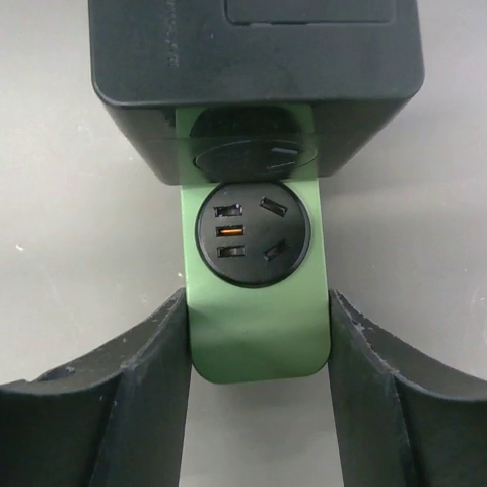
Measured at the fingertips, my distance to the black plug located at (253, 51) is 97mm.
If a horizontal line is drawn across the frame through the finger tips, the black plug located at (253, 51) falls above it.
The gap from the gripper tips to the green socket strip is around 26mm.
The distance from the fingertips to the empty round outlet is 34mm.
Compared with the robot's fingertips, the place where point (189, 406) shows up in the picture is lower.
